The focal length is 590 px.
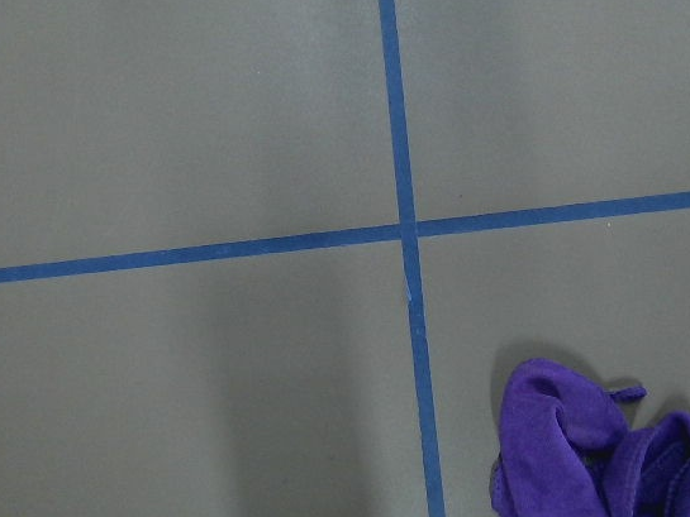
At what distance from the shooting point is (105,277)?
391 millimetres

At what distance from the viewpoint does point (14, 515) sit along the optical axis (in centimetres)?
38.9

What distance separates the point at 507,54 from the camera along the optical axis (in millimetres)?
368

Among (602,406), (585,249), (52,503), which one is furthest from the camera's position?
(52,503)

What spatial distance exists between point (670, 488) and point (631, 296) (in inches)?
4.35

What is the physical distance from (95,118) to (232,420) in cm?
22.2

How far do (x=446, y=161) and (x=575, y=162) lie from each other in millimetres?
78

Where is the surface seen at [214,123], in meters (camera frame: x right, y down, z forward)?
(-0.086, -0.089, 0.388)

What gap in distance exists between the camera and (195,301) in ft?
1.26

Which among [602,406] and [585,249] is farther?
[585,249]

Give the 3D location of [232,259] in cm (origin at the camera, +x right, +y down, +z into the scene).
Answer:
(-7.3, 0.1, 38.2)

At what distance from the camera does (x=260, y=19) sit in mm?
389

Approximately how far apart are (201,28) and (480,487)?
0.35 meters

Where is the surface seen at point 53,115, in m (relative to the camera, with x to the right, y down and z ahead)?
(-0.198, -0.097, 0.402)

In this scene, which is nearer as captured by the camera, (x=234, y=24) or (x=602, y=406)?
(x=602, y=406)

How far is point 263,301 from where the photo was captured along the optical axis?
378mm

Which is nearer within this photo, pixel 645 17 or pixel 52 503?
pixel 645 17

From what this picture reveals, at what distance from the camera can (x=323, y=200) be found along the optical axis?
37.6 centimetres

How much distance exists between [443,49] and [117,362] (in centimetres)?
29.3

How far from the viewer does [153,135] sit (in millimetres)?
393

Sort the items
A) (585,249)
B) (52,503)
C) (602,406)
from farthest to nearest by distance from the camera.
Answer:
(52,503), (585,249), (602,406)

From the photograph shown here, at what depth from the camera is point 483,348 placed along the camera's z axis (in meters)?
0.36

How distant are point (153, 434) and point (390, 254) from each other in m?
0.19
